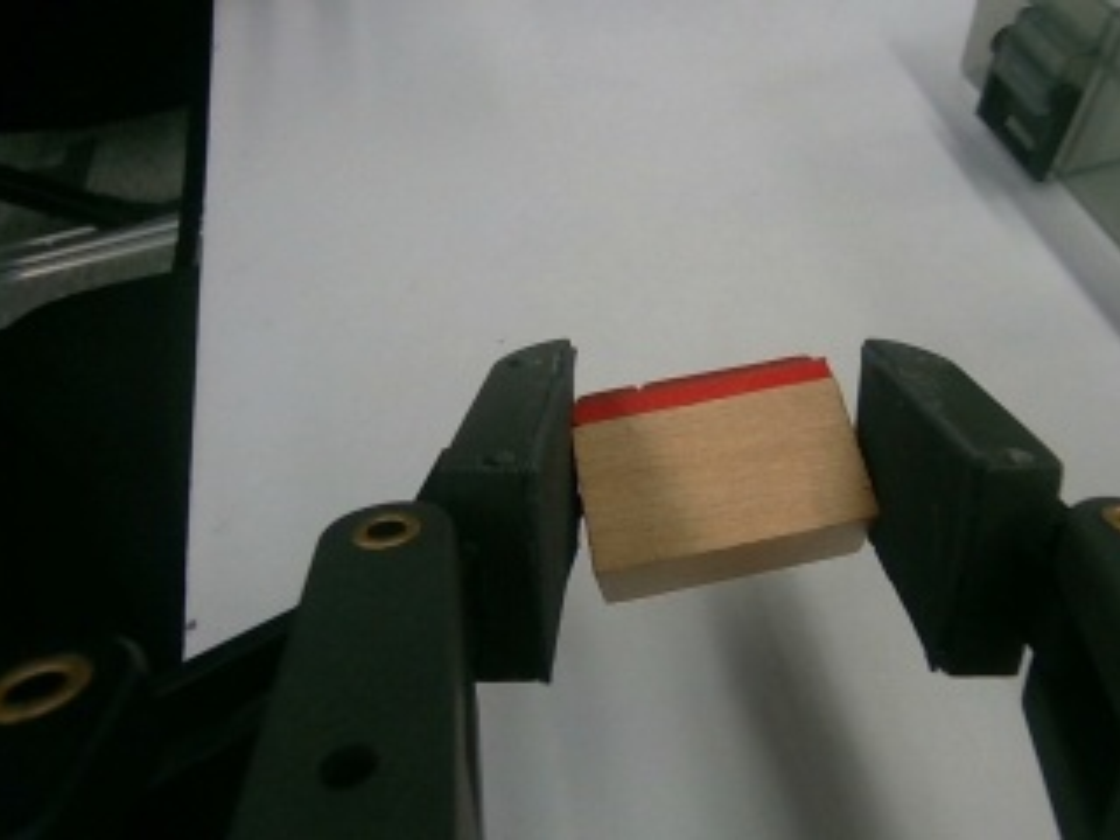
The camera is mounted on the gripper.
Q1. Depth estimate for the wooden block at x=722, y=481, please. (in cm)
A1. 9 cm

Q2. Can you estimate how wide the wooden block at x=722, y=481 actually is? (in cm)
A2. 3 cm

